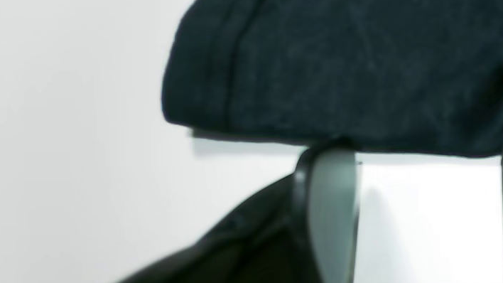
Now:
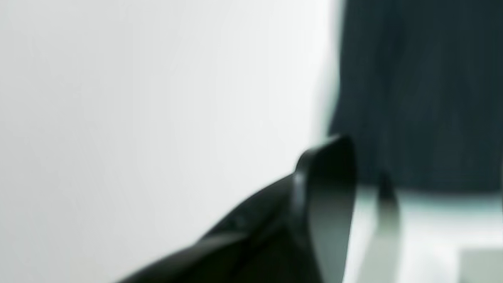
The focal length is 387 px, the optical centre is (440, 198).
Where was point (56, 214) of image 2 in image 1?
out of view
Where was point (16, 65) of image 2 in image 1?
out of view
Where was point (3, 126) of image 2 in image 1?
out of view
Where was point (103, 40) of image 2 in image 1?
out of view
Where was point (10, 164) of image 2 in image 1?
out of view
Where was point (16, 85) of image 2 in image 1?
out of view
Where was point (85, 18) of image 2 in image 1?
out of view
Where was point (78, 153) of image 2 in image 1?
out of view
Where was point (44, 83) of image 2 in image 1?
out of view
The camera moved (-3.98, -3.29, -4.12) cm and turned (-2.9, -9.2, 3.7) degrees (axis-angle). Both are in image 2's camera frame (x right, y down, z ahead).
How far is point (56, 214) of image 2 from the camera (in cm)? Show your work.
Same point in image 1: out of view, so can't triangulate
Depth ≈ 23.0 cm
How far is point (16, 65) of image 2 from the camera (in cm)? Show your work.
Same point in image 1: out of view, so can't triangulate
Depth ≈ 25.2 cm
